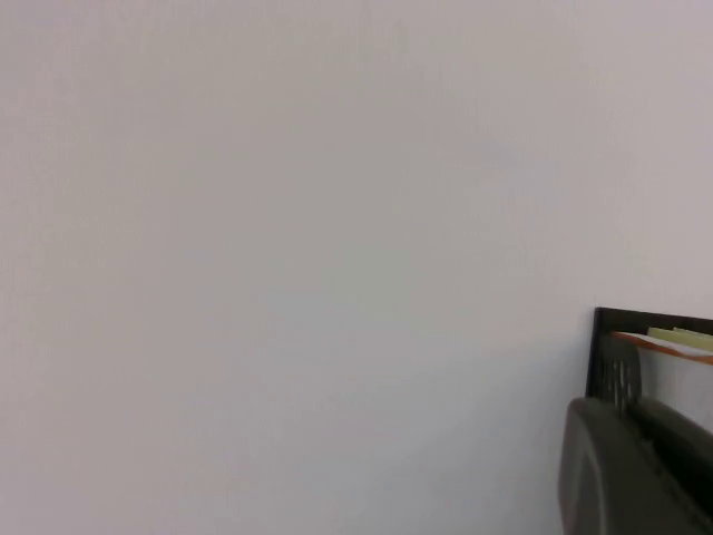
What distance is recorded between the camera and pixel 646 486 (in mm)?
85

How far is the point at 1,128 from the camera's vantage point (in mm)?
362

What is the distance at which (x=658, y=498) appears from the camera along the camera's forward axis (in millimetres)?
82

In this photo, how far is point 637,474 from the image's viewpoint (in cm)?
8.8
